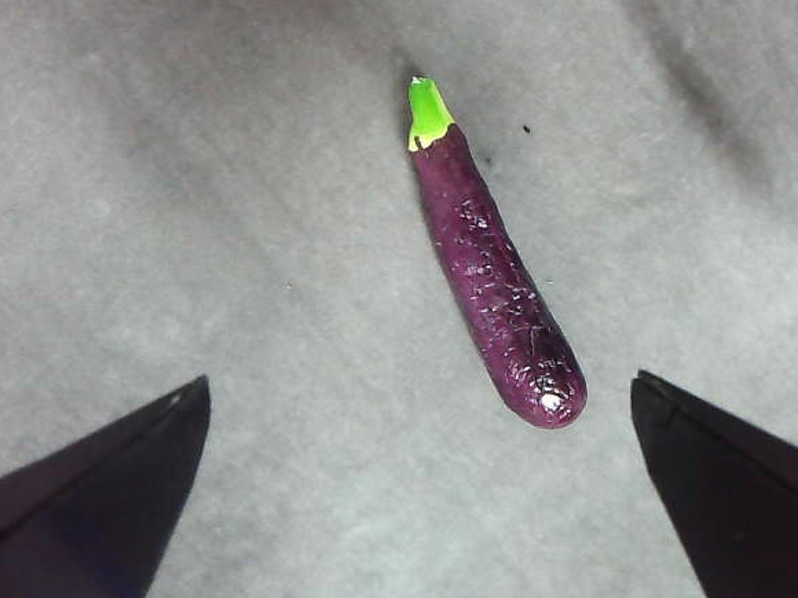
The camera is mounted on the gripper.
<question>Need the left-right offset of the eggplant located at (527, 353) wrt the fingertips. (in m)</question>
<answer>0.047 m to the right.</answer>
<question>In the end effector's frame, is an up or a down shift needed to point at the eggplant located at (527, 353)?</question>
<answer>Down.</answer>
